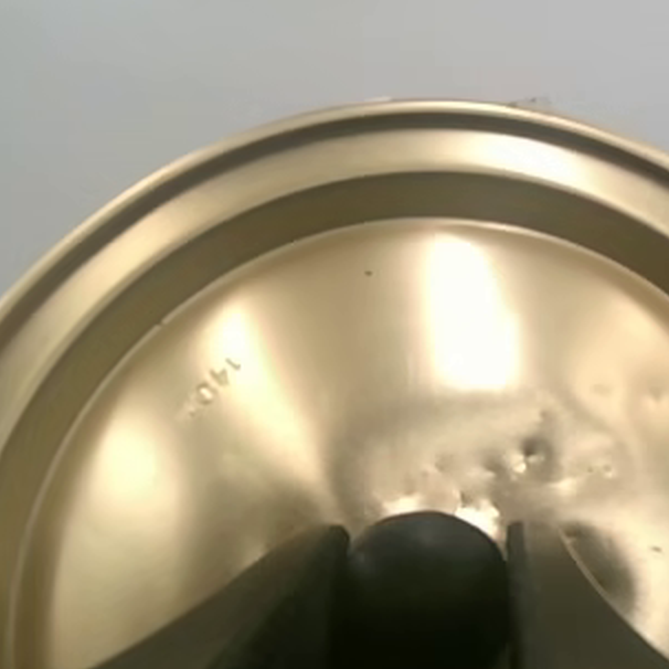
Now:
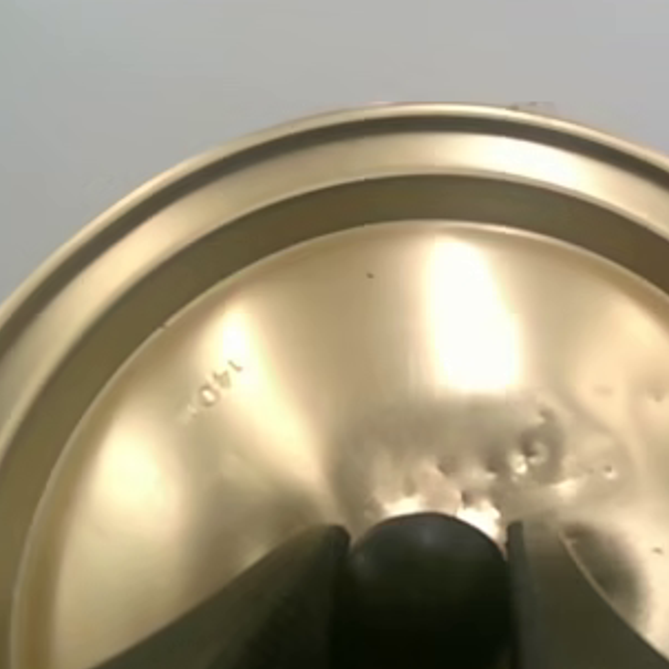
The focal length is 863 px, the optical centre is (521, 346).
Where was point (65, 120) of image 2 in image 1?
[63, 119]
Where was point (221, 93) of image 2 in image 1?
[221, 93]
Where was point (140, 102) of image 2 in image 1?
[139, 102]
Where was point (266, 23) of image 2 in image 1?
[265, 23]
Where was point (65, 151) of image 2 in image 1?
[63, 150]
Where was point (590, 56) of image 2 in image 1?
[590, 57]
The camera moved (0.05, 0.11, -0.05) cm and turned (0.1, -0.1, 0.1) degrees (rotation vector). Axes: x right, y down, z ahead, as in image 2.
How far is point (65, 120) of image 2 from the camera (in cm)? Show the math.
Match in image 1: (63, 119)
Lens distortion: small
With the camera's turn undone = (63, 119) rotated by (-0.1, 0.1, -0.1) degrees = (65, 122)
Shift in y = 122 − 120 = 2 px, too small to triangulate
Estimated depth ≈ 35.7 cm
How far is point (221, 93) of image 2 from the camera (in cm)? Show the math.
Match in image 1: (221, 93)
Lens distortion: small
With the camera's turn undone = (221, 93) rotated by (-0.1, 0.1, -0.1) degrees = (222, 95)
Shift in y = 95 − 93 = 2 px, too small to triangulate
Estimated depth ≈ 36.2 cm
